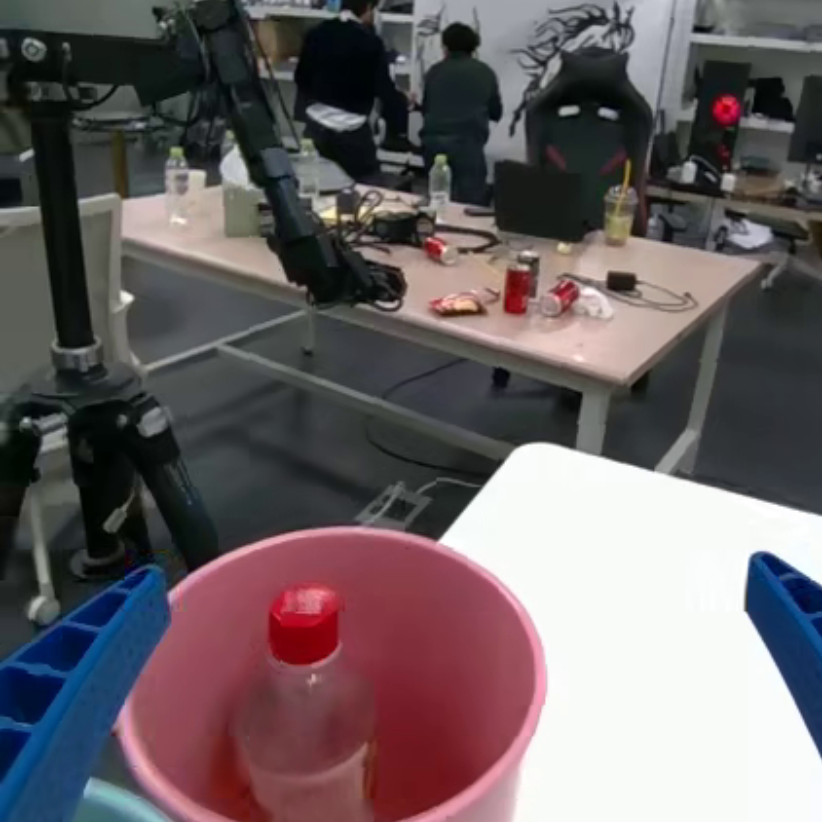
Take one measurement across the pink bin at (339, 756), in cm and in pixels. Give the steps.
Real size ~ 13.4 cm
Endpoints: (125, 756), (523, 756)
Size in the image = 523 - 125 = 398 px
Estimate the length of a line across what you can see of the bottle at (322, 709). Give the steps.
Real size ~ 6.3 cm
Endpoints: (234, 709), (373, 709)
Size in the image = 373 - 234 = 139 px
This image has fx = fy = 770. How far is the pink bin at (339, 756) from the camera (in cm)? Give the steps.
Distance from the camera = focal length * real size / size in the image = 770 * 13.4 / 398 = 25.9 cm
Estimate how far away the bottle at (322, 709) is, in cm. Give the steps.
Distance from the camera = focal length * real size / size in the image = 770 * 6.3 / 139 = 34.9 cm
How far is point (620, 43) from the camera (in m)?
5.53
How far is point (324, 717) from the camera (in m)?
0.34
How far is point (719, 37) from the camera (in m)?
5.69
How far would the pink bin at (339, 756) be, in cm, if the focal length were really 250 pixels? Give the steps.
Distance from the camera = focal length * real size / size in the image = 250 * 13.4 / 398 = 8.4 cm
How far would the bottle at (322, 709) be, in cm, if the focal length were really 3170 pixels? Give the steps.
Distance from the camera = focal length * real size / size in the image = 3170 * 6.3 / 139 = 143.7 cm
